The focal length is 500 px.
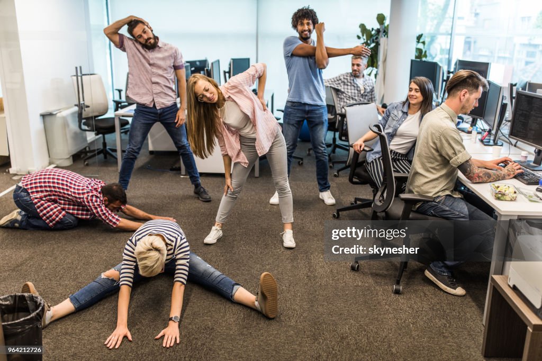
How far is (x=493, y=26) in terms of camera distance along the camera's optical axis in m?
5.21

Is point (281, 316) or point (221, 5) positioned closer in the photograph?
point (281, 316)

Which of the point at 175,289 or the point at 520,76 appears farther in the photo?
the point at 520,76

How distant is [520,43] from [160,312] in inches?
163

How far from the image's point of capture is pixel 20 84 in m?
4.63

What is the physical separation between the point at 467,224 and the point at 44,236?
2806 millimetres

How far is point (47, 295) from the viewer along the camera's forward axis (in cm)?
275

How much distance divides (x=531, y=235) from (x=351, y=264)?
3.50 feet

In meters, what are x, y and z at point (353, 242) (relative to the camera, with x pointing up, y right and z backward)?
(-0.44, 0.58, -3.49)

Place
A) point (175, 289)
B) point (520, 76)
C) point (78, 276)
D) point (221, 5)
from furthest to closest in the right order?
point (221, 5), point (520, 76), point (78, 276), point (175, 289)

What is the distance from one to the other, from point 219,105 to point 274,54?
4604 millimetres

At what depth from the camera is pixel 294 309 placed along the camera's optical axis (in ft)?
8.71

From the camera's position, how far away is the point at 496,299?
87.7 inches

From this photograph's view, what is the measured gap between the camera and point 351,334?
2.45 meters

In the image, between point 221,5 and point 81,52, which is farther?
point 221,5

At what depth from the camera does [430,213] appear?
2.83 meters

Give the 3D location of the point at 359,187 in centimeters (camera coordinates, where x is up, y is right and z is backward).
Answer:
(-7, 82, -462)

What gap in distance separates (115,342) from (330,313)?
1.09 m

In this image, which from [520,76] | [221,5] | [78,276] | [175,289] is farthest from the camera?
[221,5]

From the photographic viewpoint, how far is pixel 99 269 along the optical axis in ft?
10.0

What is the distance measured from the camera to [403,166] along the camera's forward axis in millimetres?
3297

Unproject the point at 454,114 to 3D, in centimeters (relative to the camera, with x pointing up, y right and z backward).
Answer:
(37, 103, -277)

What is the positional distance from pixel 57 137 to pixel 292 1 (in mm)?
3844
